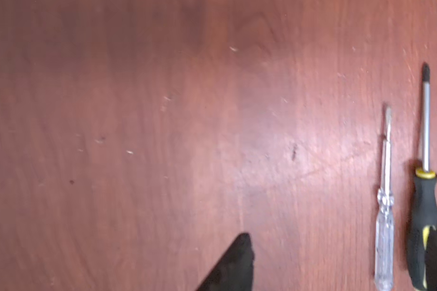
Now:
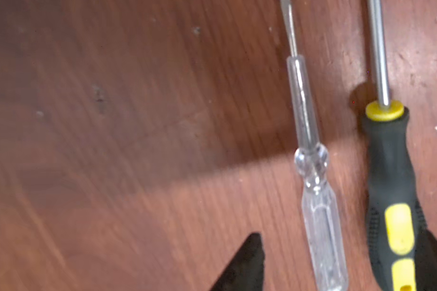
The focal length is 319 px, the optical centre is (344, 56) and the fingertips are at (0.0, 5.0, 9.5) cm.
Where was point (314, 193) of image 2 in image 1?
[384, 216]
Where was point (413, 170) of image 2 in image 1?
[436, 208]
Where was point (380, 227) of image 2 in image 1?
[419, 239]
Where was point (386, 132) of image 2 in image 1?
[425, 183]
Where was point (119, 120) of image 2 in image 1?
[298, 164]
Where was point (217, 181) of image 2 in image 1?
[334, 206]
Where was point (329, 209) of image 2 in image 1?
[391, 228]
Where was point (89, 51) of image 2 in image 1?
[298, 128]
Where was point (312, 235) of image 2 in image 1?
[379, 244]
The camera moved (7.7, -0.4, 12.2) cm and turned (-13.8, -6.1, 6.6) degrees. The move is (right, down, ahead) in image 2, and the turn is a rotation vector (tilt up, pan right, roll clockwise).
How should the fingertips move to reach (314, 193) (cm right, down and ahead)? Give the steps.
Match in image 1: (384, 216)
Lens distortion: small
With the camera's turn undone = (384, 216) rotated by (13.8, 6.1, -6.6) degrees = (427, 124)
Disparity in x = 427 - 314 = 113 px
Pixels from centre = 427 - 344 = 83 px
Depth = (focal length · move right - pixels from centre · move ahead) / disparity = (319 · 7.7 - 83 · 12.2) / 113 = (2456.3 - 1012.6) / 113 = 1443.7 / 113 = 12.8 cm
Right of the camera ≈ -1.2 cm
Down from the camera ≈ 5.1 cm
From the fingertips = (right, down, depth) - fingertips = (-1.2, 5.1, 12.8) - (0.0, 5.0, 9.5) = (-1.2, 0.1, 3.3) cm
Is that point where the fingertips would close? no
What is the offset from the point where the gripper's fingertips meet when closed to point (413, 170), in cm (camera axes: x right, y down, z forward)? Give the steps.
Match in image 1: (436, 208)
Lens distortion: small
With the camera's turn undone = (436, 208) rotated by (13.8, 6.1, -6.6) degrees = (478, 113)
Disparity in x = 478 - 413 = 65 px
Pixels from centre = 478 - 344 = 134 px
Depth = (focal length · move right - pixels from centre · move ahead) / disparity = (319 · 7.7 - 134 · 12.2) / 65 = (2456.3 - 1634.8) / 65 = 821.5 / 65 = 12.6 cm
Right of the camera ≈ 2.8 cm
Down from the camera ≈ 4.2 cm
From the fingertips = (right, down, depth) - fingertips = (2.8, 4.2, 12.6) - (0.0, 5.0, 9.5) = (2.8, -0.8, 3.1) cm
Is that point where the fingertips would close? no
